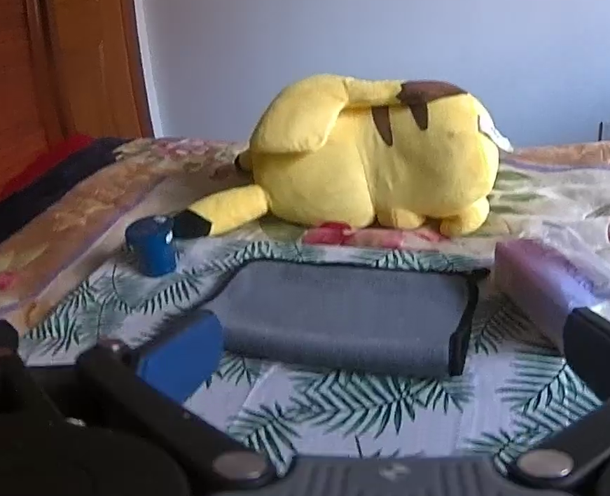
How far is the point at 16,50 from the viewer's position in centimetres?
91.8

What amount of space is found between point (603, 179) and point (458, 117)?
340mm

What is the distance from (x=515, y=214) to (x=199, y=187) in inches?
23.44

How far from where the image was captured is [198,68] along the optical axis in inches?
79.02

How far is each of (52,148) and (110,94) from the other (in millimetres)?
945

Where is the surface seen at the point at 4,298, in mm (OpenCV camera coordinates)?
(-458, 86, 689)

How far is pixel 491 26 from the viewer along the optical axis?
1.517 meters

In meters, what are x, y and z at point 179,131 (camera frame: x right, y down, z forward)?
(-0.559, -0.494, 2.192)

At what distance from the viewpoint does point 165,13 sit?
1936 mm

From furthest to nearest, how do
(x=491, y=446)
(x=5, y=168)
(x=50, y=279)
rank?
(x=5, y=168)
(x=50, y=279)
(x=491, y=446)

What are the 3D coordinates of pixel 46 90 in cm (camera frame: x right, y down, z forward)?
(-58.7, -32.4, 101.3)

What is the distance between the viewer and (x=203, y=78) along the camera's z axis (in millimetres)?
2021

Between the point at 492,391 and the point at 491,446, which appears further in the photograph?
the point at 492,391

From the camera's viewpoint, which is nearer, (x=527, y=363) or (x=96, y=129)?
(x=527, y=363)

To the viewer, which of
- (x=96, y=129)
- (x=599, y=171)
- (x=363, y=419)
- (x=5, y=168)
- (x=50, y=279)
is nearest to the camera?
(x=363, y=419)

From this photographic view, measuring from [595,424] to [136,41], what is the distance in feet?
7.293

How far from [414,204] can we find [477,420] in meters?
0.411

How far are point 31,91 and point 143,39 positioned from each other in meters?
1.148

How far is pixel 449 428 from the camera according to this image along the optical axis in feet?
1.378

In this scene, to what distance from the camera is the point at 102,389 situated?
82 millimetres

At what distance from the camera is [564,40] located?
1443 millimetres

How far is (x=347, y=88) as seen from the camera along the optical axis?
76.9cm

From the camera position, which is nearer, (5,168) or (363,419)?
(363,419)
